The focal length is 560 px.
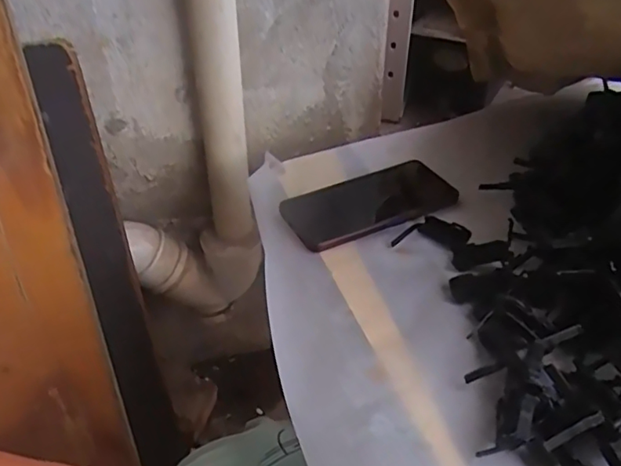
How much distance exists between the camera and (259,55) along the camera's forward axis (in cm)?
63.3

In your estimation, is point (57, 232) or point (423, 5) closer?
point (57, 232)

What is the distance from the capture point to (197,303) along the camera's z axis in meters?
0.77

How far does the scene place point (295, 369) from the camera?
1.294 ft

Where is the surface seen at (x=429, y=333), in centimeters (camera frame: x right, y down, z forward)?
(9.0, 7.6, 42.2)

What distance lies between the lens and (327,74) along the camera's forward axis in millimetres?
670

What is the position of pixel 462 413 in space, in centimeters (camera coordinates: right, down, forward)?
(9.9, 11.8, 36.5)

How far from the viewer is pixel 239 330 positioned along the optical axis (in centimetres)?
96.6

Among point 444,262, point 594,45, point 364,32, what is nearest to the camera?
point 594,45

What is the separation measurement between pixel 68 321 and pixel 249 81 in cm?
34.6

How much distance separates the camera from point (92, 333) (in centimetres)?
64.9

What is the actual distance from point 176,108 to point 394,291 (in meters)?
0.35

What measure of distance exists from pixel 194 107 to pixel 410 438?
1.485 feet

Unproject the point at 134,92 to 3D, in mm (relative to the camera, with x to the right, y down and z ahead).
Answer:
(-198, -159, 628)

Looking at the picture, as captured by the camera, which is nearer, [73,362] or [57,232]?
[57,232]

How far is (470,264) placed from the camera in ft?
1.54

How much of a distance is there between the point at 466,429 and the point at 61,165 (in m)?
0.48

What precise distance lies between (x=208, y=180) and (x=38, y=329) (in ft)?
0.88

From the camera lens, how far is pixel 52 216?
583 mm

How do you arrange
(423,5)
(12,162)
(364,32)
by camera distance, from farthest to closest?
(423,5), (364,32), (12,162)

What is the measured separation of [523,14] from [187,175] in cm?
43.5

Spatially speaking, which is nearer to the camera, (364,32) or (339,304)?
(339,304)

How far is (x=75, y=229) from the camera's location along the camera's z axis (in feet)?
2.04
